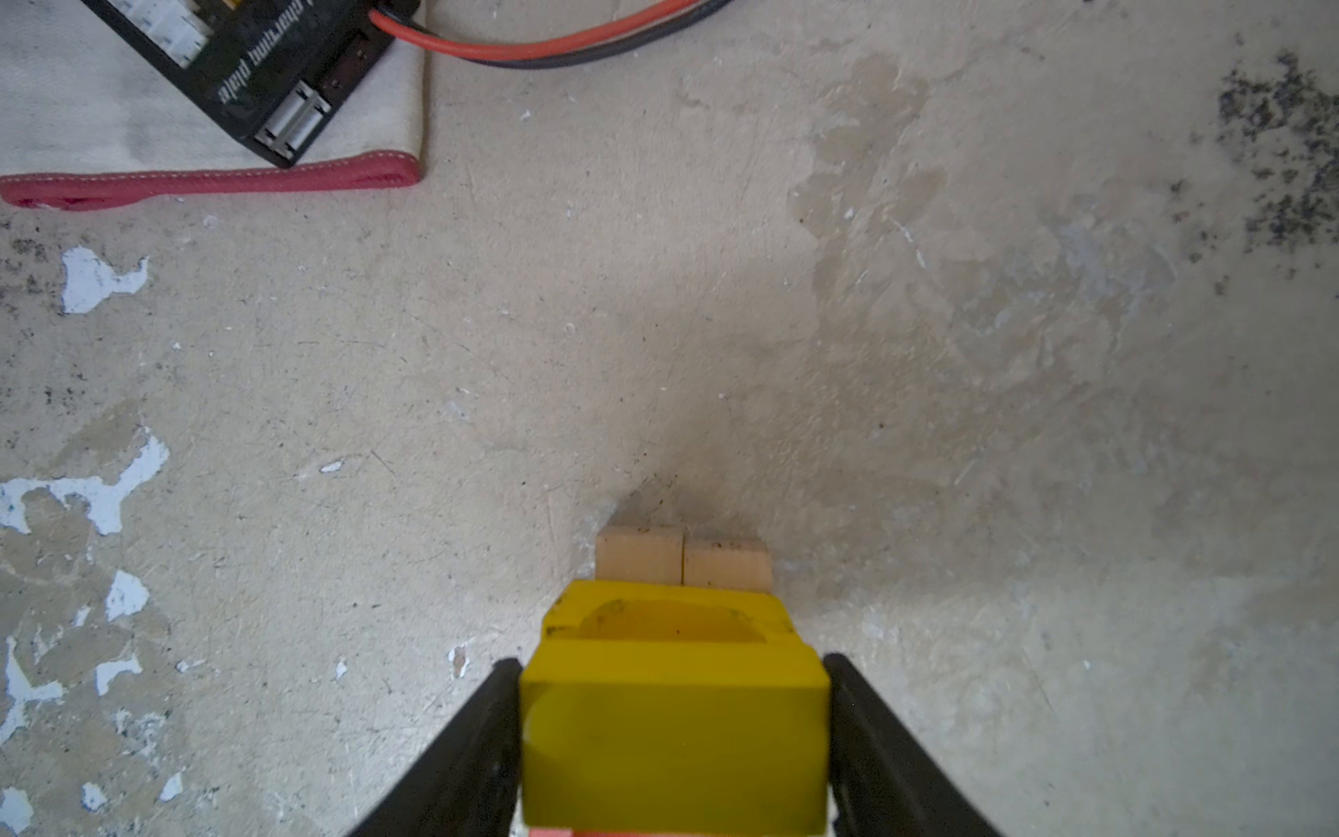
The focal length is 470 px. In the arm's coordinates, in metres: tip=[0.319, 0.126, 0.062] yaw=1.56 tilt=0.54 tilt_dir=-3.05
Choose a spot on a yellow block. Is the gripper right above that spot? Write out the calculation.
Yellow block: pixel (676, 684)
Going straight down, the gripper lands at: (663, 686)
Offset right in the picture ~ 0.003 m
Offset up in the picture ~ 0.005 m
Picture right, in the arm's axes = (cos(yaw), sin(yaw)) = (cos(1.56), sin(1.56)) = (0.011, 1.000)
Picture up, in the arm's axes = (-sin(yaw), cos(yaw)) = (-1.000, 0.011)
Move = offset right * picture right + offset up * picture up = 0.003 * (0.011, 1.000) + 0.005 * (-1.000, 0.011) = (-0.005, 0.003) m
Goal = tip + move = (0.319, 0.126) + (-0.005, 0.003) = (0.314, 0.129) m
Distance to move = sqrt((-0.005)**2 + 0.003**2) = 0.006 m
Lined up (within 0.02 m)? 0.006 < 0.02, so yes
